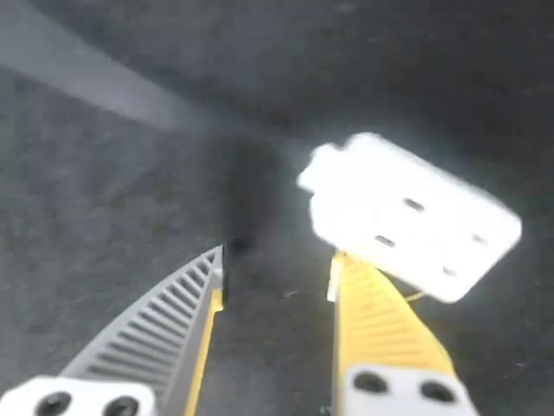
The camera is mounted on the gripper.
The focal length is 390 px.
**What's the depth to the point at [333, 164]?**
About 11.0 cm.

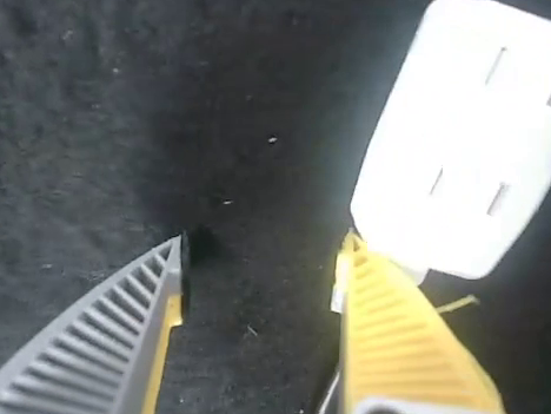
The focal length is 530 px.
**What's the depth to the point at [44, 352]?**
About 8.6 cm.

